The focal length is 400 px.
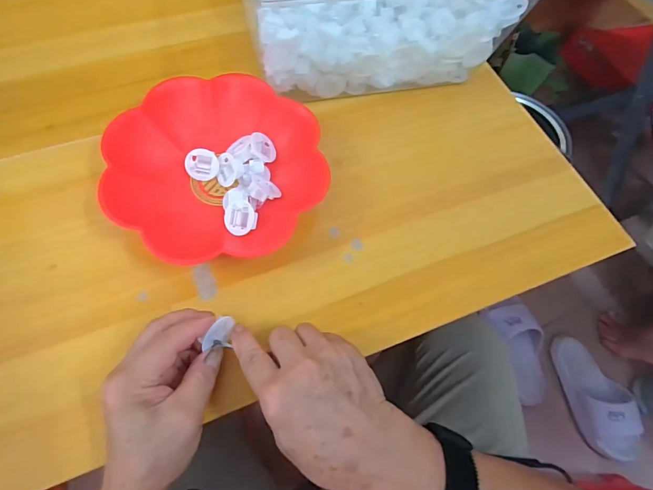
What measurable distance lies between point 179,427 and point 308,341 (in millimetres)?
100

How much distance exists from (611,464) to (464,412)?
54.6 cm

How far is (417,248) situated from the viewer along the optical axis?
397mm

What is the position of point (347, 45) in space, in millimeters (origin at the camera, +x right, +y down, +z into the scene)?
(21, -205, 403)

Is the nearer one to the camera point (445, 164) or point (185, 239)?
point (185, 239)

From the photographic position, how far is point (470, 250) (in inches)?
16.03

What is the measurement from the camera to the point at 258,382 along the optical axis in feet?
0.89

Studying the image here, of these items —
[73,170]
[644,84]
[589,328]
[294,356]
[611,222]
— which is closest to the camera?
[294,356]

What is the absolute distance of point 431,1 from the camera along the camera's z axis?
472 mm

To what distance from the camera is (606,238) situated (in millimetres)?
435

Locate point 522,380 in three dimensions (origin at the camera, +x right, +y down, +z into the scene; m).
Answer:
(0.383, 0.264, 0.870)

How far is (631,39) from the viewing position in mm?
1078

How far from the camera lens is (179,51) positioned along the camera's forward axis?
0.45 metres

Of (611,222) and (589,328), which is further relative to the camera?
(589,328)

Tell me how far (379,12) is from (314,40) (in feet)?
0.47

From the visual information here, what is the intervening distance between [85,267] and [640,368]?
3.361ft

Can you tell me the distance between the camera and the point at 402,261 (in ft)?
1.28

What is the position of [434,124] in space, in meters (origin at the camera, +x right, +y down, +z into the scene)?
(0.123, -0.139, 0.471)

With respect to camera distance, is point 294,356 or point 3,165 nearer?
point 294,356

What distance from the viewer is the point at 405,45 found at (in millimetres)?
409

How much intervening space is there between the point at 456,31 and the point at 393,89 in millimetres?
87

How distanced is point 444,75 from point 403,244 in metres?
0.22

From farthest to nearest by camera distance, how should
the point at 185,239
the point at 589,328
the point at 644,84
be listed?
the point at 589,328 > the point at 644,84 > the point at 185,239
